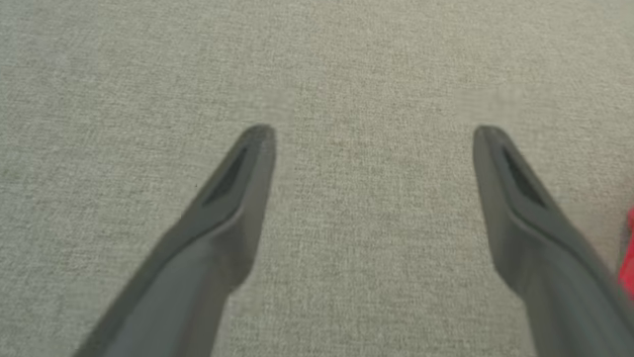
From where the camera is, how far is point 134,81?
0.808ft

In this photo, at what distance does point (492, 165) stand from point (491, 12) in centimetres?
28.3

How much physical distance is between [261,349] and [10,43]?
20.7 centimetres

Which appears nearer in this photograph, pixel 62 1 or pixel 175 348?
pixel 175 348

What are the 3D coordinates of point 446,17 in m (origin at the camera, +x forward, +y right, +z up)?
(0.318, 0.088, 0.109)

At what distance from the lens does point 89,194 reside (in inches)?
7.97

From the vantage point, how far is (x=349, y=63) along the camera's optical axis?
270 mm

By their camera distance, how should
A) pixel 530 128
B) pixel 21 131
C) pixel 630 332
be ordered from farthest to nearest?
1. pixel 530 128
2. pixel 21 131
3. pixel 630 332

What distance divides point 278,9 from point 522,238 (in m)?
0.260

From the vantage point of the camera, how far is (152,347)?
0.069 metres

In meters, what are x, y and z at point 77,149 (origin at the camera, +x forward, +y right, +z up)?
(0.216, -0.100, 0.013)

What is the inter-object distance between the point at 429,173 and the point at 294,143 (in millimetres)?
63

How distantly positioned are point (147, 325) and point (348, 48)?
23.3 cm

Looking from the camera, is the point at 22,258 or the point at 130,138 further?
the point at 130,138

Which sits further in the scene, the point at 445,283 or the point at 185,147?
the point at 185,147

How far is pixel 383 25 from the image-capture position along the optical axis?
0.987 ft

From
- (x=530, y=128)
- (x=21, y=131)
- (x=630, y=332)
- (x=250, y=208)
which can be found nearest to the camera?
(x=630, y=332)

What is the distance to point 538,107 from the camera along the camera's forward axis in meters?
0.261

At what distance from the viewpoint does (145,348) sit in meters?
0.069

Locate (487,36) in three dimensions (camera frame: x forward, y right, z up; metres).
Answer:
(0.307, 0.112, 0.092)

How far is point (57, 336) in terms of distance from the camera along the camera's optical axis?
0.171 m

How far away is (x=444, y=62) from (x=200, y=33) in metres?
0.141

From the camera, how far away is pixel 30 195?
20.0cm
